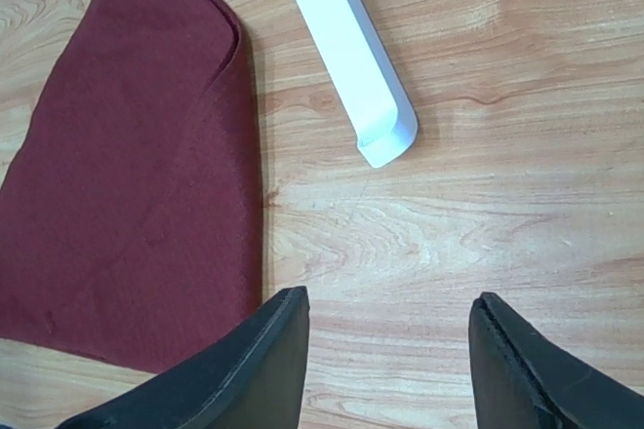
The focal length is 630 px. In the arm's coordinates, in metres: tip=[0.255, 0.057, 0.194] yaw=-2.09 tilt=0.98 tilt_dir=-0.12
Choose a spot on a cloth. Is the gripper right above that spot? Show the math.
Cloth: pixel (103, 272)
Going straight down, the gripper lands at: (582, 255)
Offset right in the picture ~ -0.382 m
Offset up in the picture ~ -0.021 m
Picture right, in the arm's axes = (cos(yaw), sin(yaw)) = (cos(-2.09), sin(-2.09)) = (-0.496, -0.868)
Picture up, in the arm's axes = (-sin(yaw), cos(yaw)) = (0.868, -0.496)
Move = offset right * picture right + offset up * picture up = -0.382 * (-0.496, -0.868) + (-0.021) * (0.868, -0.496) = (0.171, 0.342) m
New position = tip + move = (0.255, 0.057) + (0.171, 0.342) = (0.426, 0.399) m
Distance to move = sqrt(0.171**2 + 0.342**2) = 0.382 m
Lined up (within 0.02 m)? 0.382 >= 0.02, so no
